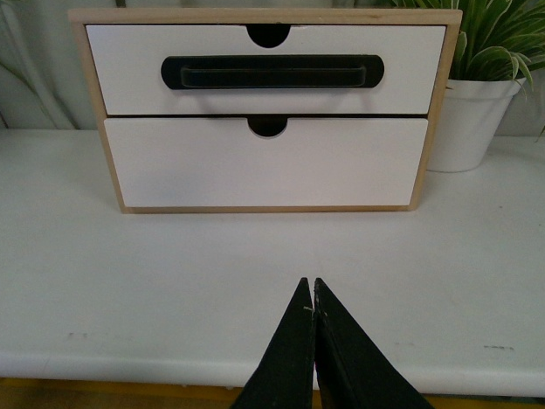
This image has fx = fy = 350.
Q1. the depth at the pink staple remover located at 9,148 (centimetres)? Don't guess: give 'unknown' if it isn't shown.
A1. unknown

